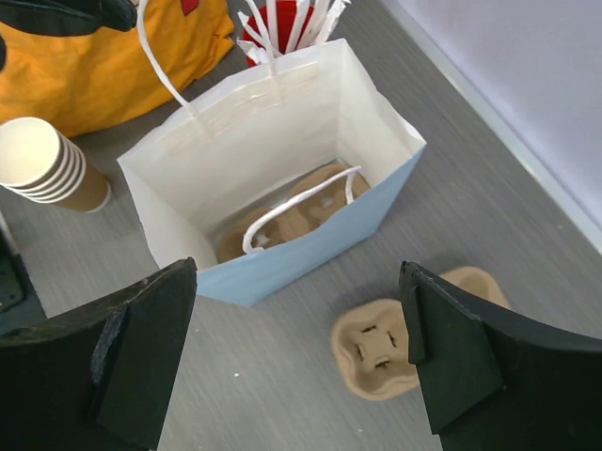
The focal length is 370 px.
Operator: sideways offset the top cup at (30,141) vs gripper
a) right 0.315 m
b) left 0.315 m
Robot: b
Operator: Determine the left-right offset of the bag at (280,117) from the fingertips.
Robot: Left 0.020 m
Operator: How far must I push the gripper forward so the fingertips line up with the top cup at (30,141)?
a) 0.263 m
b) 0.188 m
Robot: a
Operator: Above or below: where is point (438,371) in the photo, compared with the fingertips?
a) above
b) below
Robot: b
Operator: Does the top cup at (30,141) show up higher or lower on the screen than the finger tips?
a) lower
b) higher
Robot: b
